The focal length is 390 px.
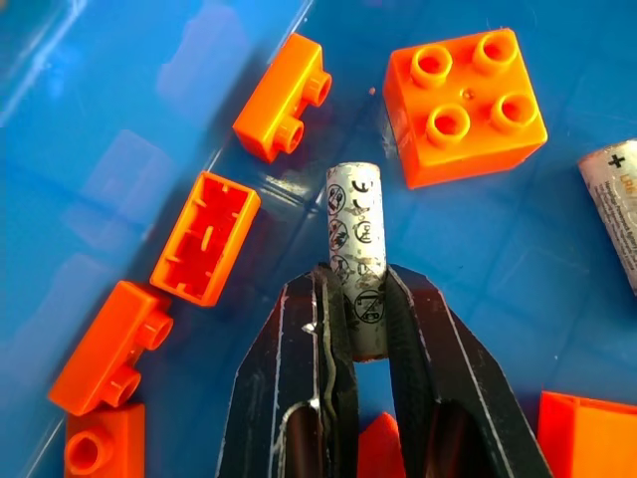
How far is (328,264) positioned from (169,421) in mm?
60

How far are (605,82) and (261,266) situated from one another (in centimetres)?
11.6

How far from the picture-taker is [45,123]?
0.071 m

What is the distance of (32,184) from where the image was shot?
0.239ft

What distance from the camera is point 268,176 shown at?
0.380 feet

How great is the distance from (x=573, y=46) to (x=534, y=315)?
0.084 m

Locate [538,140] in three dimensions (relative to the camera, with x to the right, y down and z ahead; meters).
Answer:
(0.054, -0.024, 0.093)

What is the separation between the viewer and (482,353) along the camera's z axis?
0.064 meters

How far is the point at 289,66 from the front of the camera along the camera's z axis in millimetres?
106

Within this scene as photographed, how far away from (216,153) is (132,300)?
48 millimetres

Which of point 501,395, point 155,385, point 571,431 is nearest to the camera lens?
point 501,395

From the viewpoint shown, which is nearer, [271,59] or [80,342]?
[80,342]

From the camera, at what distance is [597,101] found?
114 mm

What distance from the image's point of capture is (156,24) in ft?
0.268

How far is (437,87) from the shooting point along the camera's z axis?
0.096m

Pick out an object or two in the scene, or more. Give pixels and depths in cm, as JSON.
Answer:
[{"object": "battery", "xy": [357, 240], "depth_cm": 9.4}]

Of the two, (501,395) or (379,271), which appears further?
(379,271)

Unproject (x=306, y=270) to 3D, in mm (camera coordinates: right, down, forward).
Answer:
(-2, 9, 109)
